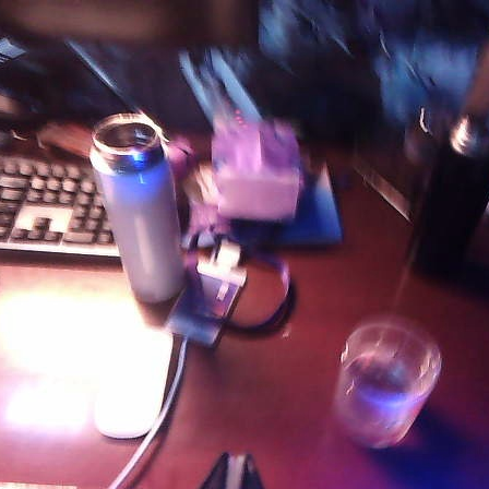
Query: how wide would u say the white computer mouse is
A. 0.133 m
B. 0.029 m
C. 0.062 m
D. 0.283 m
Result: C
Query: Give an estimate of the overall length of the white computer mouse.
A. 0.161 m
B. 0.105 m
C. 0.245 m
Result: B
